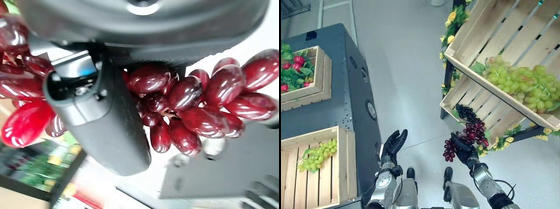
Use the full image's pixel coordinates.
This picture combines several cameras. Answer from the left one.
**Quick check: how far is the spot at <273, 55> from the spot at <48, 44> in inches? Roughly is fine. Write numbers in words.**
five inches

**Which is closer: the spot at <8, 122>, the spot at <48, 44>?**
the spot at <48, 44>

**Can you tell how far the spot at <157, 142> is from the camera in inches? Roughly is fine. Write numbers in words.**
four inches

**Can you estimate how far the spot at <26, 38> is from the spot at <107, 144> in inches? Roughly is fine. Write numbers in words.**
three inches

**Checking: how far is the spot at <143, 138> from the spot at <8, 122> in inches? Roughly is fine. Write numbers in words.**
four inches

